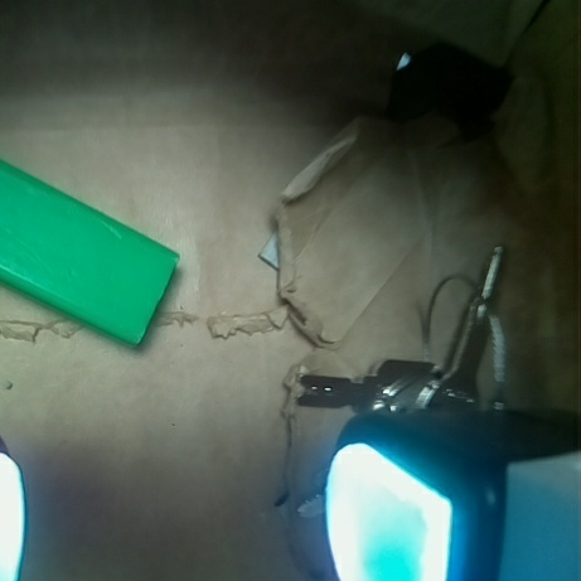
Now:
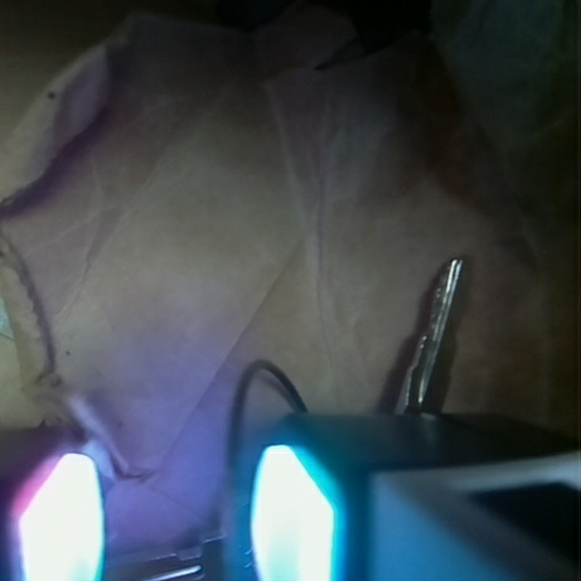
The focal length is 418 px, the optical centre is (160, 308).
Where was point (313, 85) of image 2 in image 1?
[436, 154]
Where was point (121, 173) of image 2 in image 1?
[333, 191]
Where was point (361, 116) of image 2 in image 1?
[461, 173]
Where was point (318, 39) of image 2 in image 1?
[441, 133]
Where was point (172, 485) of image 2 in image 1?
[345, 354]
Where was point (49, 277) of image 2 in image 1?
[295, 238]
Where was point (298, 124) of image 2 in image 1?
[426, 173]
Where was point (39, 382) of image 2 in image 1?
[286, 288]
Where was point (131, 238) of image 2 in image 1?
[335, 224]
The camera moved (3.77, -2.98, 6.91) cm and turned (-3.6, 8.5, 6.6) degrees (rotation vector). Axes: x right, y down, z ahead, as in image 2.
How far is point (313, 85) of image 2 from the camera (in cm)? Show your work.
Same point in image 1: (436, 154)
Lens distortion: too large to triangulate
Depth ≈ 6.8 cm
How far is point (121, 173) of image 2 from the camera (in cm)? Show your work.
Same point in image 1: (333, 191)
Lens distortion: small
Without the rotation = (333, 191) rotated by (3.6, -8.5, -6.6) degrees = (252, 153)
Disparity in x = 252 − 121 = 131 px
Pixels from centre = 252 − 160 = 92 px
Depth = (focal length × move right − pixels from centre × move ahead) / disparity = (418 × 3.77 − 92 × 6.91) / 131 = (1575.86 − 635.72) / 131 = 940.14 / 131 = 7.2 cm
